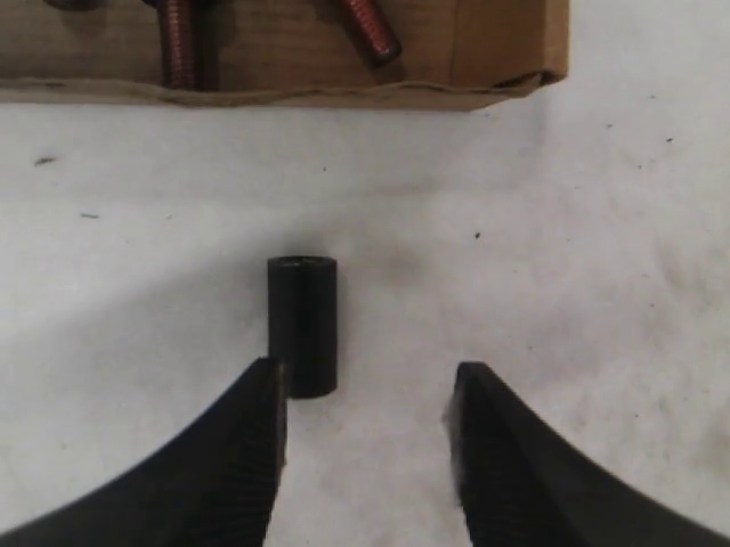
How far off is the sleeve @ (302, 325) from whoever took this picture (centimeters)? The z-distance from the camera to the sleeve @ (302, 325) is 14.0 cm.
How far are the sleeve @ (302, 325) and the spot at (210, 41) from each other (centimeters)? The Euclidean distance from the sleeve @ (302, 325) to the spot at (210, 41) measures 7.5 cm.
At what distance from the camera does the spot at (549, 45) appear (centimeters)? The distance from the camera to the spot at (549, 45) is 12.2 cm.
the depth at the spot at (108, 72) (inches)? The distance from the camera to the spot at (108, 72) is 5.4 in.
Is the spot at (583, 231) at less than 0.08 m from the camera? No.
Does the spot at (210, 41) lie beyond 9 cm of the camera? Yes.
